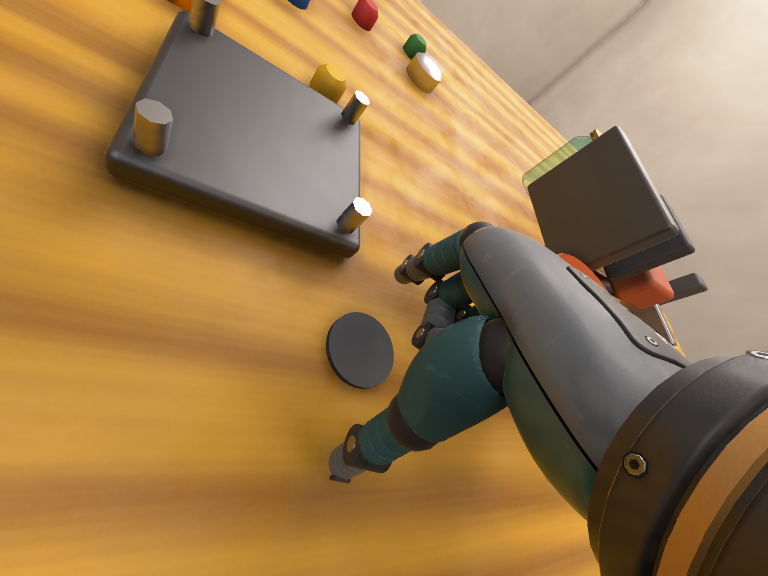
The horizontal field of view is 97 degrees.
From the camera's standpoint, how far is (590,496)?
0.209 feet

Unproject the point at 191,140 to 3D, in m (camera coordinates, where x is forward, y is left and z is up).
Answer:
(0.180, 0.103, 0.079)

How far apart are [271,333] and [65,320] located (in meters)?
0.08

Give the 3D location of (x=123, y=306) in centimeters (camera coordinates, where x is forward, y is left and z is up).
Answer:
(14.7, 11.4, -0.8)

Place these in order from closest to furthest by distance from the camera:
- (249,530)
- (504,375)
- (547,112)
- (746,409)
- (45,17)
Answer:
(746,409) → (504,375) → (249,530) → (45,17) → (547,112)

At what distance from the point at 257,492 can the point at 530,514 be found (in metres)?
0.20

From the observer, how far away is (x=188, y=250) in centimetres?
17.4

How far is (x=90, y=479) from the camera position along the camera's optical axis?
0.12m

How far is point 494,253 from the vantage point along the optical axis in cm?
11.3

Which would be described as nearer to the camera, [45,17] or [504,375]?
[504,375]

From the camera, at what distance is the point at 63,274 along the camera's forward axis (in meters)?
0.14

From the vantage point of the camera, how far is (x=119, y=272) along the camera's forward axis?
152 mm

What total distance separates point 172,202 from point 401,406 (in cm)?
15.9

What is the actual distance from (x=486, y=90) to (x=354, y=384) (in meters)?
0.61

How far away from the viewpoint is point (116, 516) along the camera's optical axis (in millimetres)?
121

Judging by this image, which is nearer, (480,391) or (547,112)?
(480,391)

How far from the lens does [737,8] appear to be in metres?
1.59

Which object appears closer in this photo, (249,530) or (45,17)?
(249,530)

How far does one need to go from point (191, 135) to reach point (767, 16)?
8.167ft

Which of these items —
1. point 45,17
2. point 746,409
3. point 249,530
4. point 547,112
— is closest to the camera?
point 746,409

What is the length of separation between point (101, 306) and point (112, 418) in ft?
0.15

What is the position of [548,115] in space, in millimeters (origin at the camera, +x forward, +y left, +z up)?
(2330, -1137, 1193)

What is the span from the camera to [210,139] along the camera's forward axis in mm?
188
